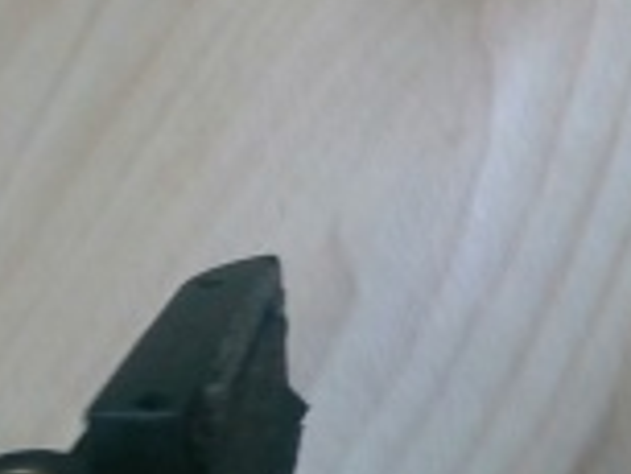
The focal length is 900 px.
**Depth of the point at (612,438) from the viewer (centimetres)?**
Approximately 14.3 centimetres.

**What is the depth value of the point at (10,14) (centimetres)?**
I'd say 23.6 centimetres.

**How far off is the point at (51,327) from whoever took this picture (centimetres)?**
Maybe 19.1 centimetres.

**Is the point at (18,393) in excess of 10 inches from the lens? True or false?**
false

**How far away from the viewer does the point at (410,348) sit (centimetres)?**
It's 16.2 centimetres away.

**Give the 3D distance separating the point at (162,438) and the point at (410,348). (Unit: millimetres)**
The distance is about 91 millimetres.

